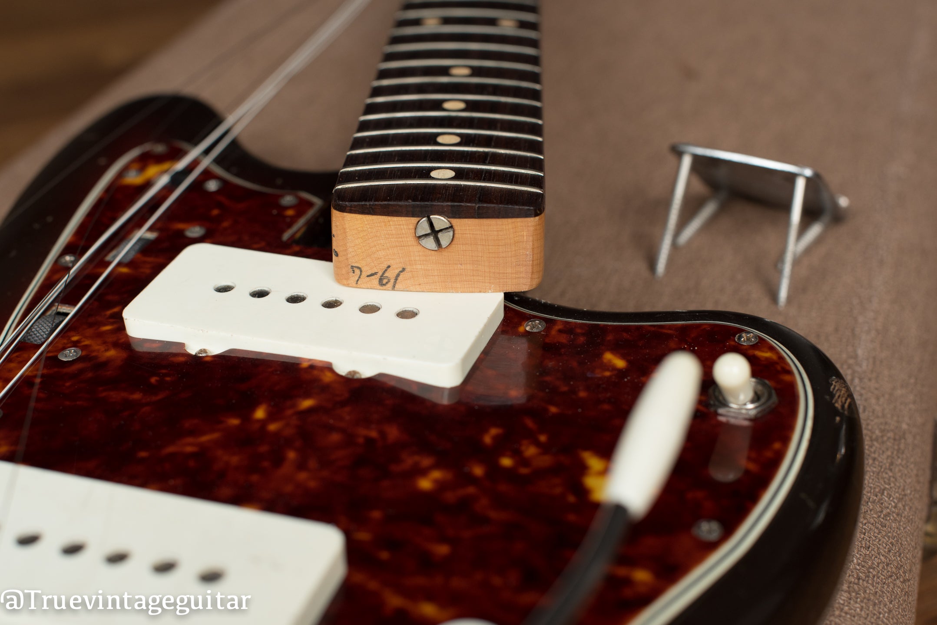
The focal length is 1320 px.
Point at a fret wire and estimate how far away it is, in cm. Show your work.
Location: (438, 182)
Opposite edges: (336, 185), (541, 189)
Span in pixels = sqrt((541 - 336)^2 + (189 - 185)^2) = 205 px
Real span: about 5.6 cm
Distance = focal length * real span / span in pixels = 1320 * 5.6 / 205 = 36.1 cm
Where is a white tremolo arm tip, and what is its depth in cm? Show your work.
Location: (653, 434)
Opposite edges: (625, 507), (689, 352)
Span in pixels = sqrt((689 - 625)^2 + (507 - 352)^2) = 168 px
Real span: about 3.4 cm
Distance = focal length * real span / span in pixels = 1320 * 3.4 / 168 = 26.7 cm
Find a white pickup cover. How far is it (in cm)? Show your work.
Location: (309, 319)
Opposite edges: (140, 294), (486, 339)
Span in pixels = sqrt((486 - 140)^2 + (339 - 294)^2) = 349 px
Real span: about 9.3 cm
Distance = focal length * real span / span in pixels = 1320 * 9.3 / 349 = 35.2 cm
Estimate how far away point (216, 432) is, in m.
0.323
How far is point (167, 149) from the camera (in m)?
0.445
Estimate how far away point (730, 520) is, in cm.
29.5
